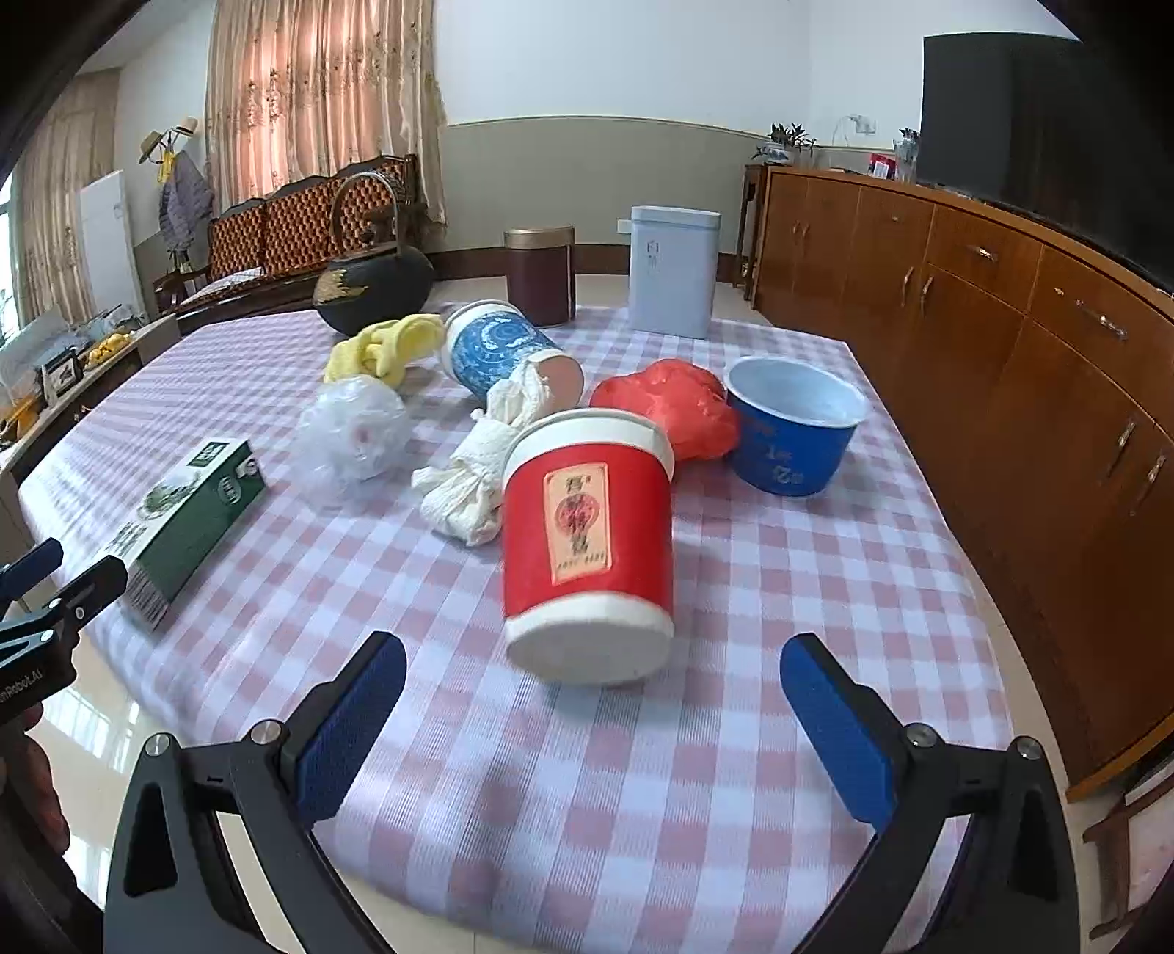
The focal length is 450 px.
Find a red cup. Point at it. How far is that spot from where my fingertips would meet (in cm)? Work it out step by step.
Where the fingertips would meet: pixel (596, 631), depth ≈ 12.9 cm
Red cup: pixel (588, 475), depth ≈ 14.5 cm
Ahead = object depth - fingertip depth = 14.5 - 12.9 = 1.6 cm
Right of the fingertips ≈ -0.2 cm
Down from the fingertips ≈ -4.7 cm
Straight-line distance = √(ahead² + right² + down²) = √(1.6² + (-0.2)² + (-4.7)²) = 5.0 cm
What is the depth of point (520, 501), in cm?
15.3
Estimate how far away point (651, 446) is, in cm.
15.9
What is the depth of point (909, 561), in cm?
19.1
